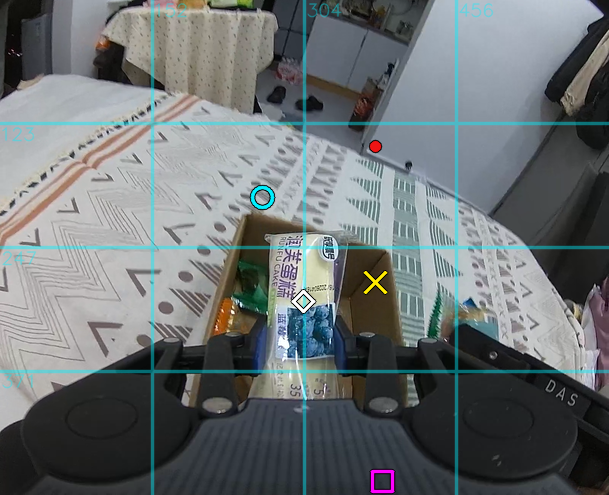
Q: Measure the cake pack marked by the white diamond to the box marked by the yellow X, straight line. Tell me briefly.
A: Straight line: 6.8 in.
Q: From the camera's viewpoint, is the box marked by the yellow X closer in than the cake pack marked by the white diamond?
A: No.
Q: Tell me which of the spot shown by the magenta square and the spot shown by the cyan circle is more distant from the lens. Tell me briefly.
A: The more distant is the spot shown by the cyan circle.
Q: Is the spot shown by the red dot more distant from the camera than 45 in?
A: Yes.
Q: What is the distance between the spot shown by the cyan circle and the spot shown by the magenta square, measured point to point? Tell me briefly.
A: Around 17.6 in, point to point.
